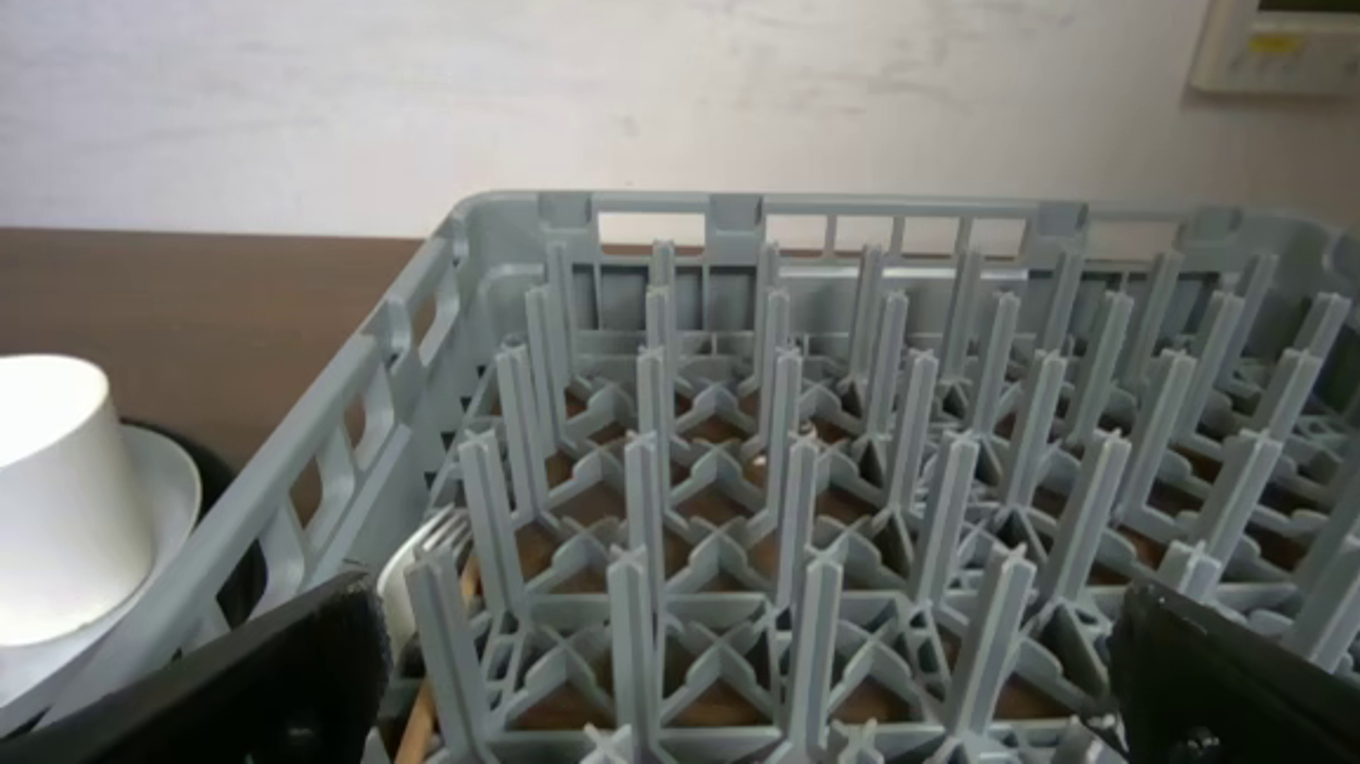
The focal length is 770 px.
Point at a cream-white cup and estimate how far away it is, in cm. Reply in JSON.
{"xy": [76, 517], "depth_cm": 24.7}
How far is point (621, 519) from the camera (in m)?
0.345
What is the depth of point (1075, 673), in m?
0.275
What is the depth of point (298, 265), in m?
0.577
